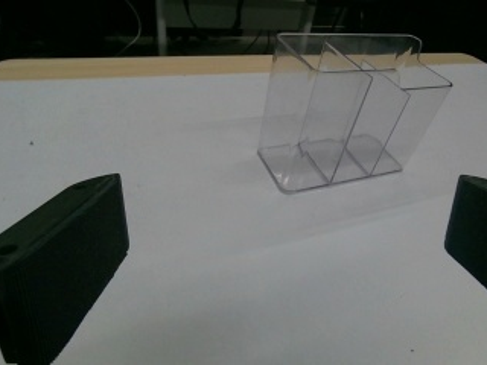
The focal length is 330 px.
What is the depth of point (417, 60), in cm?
26.4
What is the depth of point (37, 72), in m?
0.37
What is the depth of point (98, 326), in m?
0.17
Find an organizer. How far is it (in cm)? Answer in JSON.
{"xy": [355, 95], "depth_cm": 22.5}
